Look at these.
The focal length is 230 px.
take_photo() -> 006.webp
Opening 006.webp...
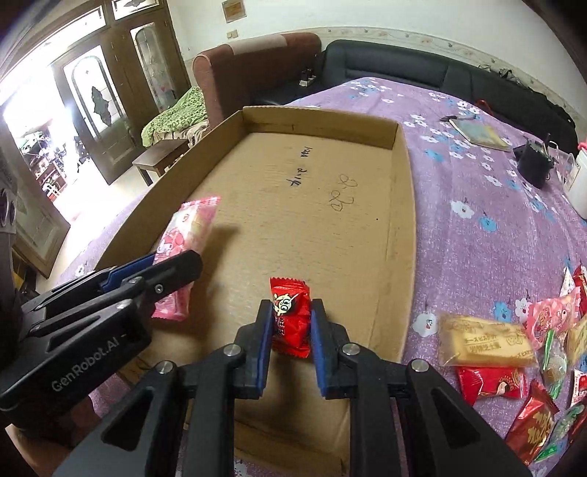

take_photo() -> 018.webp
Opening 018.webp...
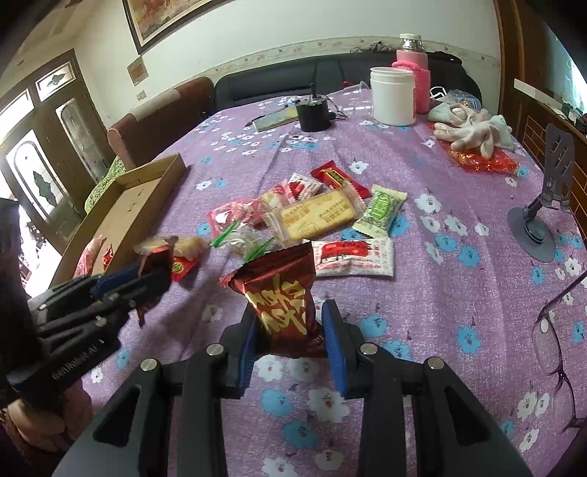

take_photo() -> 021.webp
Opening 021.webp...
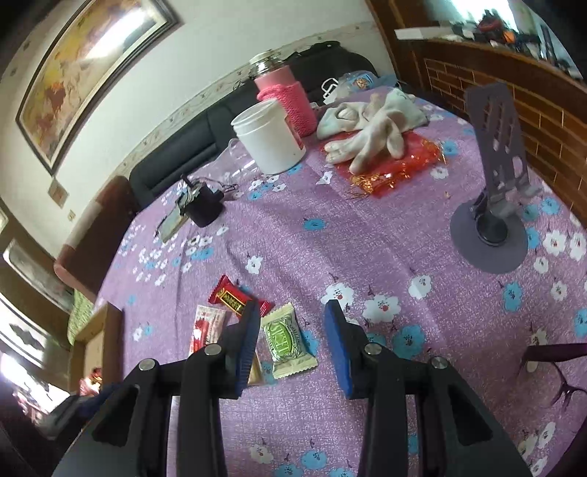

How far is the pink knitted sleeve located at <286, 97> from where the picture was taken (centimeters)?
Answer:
33.5 centimeters
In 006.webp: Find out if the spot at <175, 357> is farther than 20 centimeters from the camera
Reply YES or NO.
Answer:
NO
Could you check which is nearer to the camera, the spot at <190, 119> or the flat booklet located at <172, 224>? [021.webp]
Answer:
the flat booklet located at <172, 224>
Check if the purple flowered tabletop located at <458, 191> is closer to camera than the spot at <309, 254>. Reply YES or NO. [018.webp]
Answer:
NO
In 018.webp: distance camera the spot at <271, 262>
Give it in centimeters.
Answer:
11.5 centimeters
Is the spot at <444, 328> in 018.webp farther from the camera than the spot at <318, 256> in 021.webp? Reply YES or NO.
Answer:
NO
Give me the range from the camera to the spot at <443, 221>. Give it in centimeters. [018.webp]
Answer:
17.9 centimeters
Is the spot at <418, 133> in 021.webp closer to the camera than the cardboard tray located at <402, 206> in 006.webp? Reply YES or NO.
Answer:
NO
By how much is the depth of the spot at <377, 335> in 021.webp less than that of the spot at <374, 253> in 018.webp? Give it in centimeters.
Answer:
2.6 centimeters
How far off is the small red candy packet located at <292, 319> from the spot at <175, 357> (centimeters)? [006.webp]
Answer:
8.6 centimeters
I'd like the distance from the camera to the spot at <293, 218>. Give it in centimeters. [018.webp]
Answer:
21.0 centimeters
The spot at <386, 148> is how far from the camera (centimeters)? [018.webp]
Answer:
26.2 centimeters
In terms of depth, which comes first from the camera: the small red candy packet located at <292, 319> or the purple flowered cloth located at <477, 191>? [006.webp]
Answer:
the small red candy packet
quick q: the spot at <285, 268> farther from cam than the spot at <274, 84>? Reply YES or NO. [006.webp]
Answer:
NO
